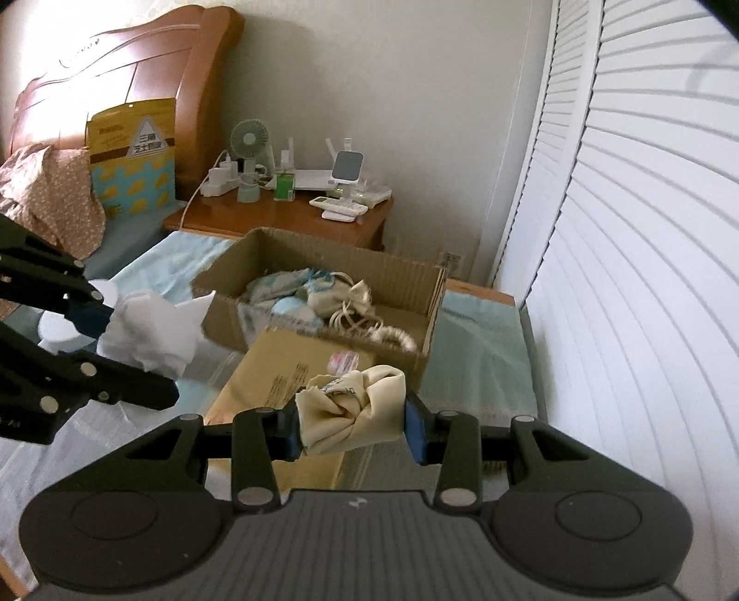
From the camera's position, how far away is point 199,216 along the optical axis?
0.715m

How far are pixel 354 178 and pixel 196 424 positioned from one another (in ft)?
2.361

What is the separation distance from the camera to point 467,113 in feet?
2.450

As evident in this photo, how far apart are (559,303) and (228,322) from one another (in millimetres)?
351

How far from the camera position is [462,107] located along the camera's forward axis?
740 millimetres

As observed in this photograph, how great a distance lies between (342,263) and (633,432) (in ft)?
1.063

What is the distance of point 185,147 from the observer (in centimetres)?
76.4

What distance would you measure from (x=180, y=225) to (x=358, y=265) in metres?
0.519

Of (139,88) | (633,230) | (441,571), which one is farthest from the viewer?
(139,88)

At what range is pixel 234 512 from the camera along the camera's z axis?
5.2 centimetres

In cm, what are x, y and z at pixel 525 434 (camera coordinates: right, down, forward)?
(4.3, 3.0, 7.8)

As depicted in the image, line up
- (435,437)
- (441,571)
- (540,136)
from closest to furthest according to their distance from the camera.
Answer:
1. (441,571)
2. (435,437)
3. (540,136)

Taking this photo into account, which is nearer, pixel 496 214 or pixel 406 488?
pixel 406 488

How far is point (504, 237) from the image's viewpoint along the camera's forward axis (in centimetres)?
85.5

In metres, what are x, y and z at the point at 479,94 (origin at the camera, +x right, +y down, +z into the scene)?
(0.311, -0.571, 0.705)

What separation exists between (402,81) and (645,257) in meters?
0.806

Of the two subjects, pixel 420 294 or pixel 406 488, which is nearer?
pixel 406 488

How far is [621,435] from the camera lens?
6.74 inches

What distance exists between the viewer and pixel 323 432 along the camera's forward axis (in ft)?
0.400

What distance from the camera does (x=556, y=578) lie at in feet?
0.107

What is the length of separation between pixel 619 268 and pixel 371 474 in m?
0.259

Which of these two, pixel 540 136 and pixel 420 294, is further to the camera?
pixel 540 136

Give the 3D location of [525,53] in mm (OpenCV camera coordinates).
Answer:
(417, -657, 591)
